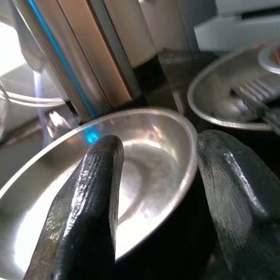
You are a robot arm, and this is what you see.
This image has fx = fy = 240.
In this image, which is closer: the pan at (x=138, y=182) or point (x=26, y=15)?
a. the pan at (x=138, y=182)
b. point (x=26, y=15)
a
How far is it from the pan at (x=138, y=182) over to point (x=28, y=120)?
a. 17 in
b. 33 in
a
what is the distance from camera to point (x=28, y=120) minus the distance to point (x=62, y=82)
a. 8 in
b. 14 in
a
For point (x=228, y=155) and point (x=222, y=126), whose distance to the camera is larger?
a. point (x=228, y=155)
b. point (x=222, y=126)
b
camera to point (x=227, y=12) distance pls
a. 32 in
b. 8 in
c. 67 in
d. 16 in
d
